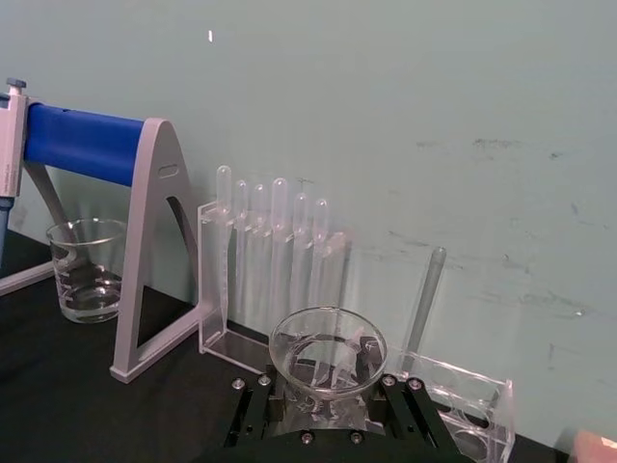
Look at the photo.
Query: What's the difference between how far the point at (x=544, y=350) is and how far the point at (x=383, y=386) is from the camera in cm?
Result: 21.2
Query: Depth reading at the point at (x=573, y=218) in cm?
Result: 31.0
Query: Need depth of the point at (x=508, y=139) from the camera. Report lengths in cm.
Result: 31.5
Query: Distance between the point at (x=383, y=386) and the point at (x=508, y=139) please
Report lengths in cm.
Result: 26.0
